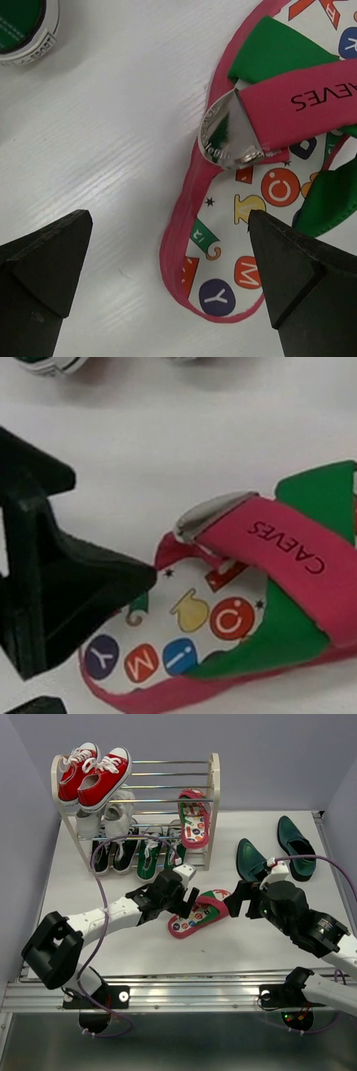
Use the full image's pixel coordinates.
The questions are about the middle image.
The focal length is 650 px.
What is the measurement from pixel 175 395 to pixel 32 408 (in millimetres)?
124

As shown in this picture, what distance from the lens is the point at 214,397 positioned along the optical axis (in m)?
0.456

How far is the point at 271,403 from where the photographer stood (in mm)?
433

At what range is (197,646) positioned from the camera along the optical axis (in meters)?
0.364

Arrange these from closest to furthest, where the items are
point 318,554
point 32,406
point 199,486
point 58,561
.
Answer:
point 58,561, point 318,554, point 199,486, point 32,406

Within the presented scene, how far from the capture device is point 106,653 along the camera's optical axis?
390 millimetres

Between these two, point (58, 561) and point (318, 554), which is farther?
point (318, 554)

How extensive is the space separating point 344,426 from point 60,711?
30.6cm

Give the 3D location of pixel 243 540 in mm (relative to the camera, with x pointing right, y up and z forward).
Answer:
(33, -3, 324)

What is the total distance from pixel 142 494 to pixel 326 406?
138mm

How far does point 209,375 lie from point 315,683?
22.6 centimetres

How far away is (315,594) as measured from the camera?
296 millimetres

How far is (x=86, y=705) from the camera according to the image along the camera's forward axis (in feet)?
1.410

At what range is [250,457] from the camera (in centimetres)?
42.8

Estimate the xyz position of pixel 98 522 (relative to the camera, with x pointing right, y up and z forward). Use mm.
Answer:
(-54, 8, 469)

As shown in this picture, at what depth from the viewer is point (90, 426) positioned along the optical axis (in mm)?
499

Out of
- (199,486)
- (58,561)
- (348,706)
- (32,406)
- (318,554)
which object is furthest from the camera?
(32,406)

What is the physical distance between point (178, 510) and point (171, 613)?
0.289 ft

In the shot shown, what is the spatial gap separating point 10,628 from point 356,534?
182 millimetres

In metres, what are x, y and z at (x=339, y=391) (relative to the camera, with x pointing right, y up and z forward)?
(0.103, 0.090, 0.413)

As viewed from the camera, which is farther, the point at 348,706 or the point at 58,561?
the point at 348,706

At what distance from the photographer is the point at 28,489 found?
0.792 ft
